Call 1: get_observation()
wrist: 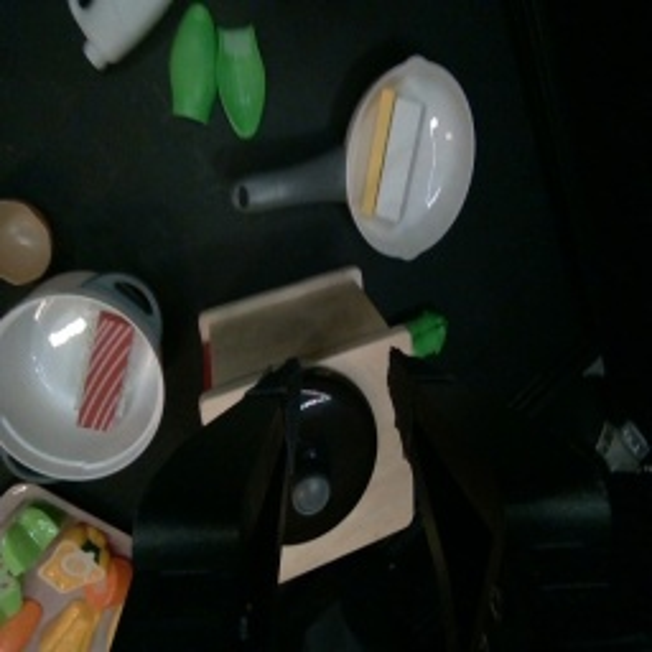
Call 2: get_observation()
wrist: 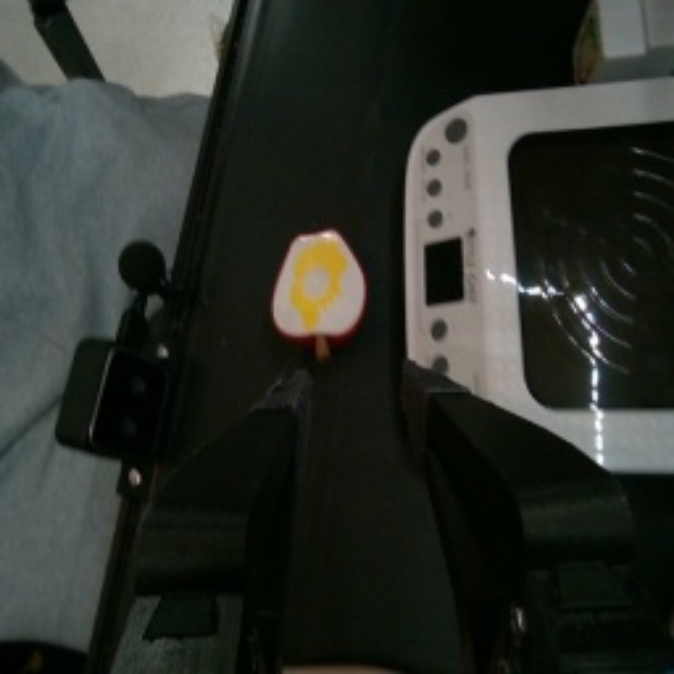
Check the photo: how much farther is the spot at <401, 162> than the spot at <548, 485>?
21 cm.
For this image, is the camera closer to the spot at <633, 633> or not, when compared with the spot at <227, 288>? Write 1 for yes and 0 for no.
1
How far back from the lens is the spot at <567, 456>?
8 cm.
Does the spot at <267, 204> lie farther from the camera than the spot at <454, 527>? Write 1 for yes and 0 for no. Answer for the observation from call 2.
1
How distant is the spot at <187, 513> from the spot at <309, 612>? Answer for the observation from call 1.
48 cm.
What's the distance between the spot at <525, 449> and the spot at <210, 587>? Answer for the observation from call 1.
6 cm.
